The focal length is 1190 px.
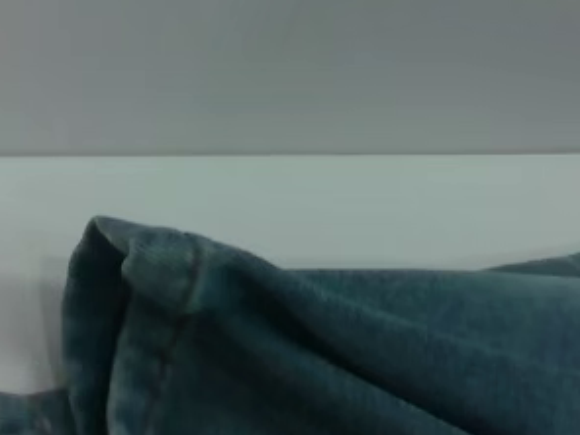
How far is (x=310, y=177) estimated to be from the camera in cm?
39.6

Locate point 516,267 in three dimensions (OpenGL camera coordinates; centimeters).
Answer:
(7.4, -1.6, -40.3)

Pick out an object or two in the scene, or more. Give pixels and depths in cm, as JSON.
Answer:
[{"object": "shorts", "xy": [147, 402], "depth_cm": 30.6}]

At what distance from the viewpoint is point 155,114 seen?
1.164ft

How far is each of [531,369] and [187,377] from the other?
0.345ft

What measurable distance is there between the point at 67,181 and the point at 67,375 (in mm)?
71

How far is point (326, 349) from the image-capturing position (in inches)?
13.22

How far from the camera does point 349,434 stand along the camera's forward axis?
0.319m

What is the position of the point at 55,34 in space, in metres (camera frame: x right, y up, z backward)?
(-0.062, 0.049, -0.312)

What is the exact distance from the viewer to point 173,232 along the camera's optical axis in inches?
13.18

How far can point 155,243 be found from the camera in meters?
0.328

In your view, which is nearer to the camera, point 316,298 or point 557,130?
point 316,298

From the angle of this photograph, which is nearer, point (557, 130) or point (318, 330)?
point (318, 330)

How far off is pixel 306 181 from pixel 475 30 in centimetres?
7.3

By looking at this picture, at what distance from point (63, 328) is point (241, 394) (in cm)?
5.0

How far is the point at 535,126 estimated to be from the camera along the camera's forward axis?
0.435 meters

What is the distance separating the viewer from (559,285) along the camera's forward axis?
1.288 feet
